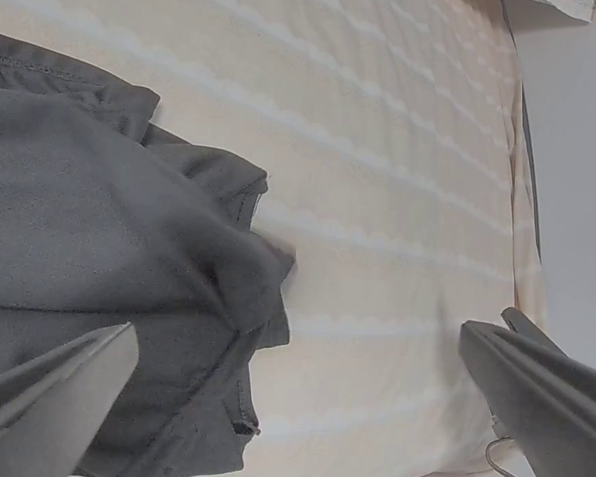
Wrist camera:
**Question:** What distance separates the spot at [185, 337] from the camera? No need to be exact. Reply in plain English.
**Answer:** I'd estimate 189 millimeters.

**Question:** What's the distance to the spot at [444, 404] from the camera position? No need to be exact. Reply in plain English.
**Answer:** That's 385 millimeters.

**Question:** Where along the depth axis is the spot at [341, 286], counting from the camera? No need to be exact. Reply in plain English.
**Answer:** I'd estimate 301 millimeters.

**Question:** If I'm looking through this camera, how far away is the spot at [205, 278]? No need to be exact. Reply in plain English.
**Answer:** Approximately 195 millimeters.

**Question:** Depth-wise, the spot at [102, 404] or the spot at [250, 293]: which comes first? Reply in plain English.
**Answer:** Closer: the spot at [102, 404]

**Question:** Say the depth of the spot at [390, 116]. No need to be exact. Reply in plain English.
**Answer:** 359 millimeters.

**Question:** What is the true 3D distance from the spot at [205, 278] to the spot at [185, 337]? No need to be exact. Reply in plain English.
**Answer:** Straight line: 33 millimeters.

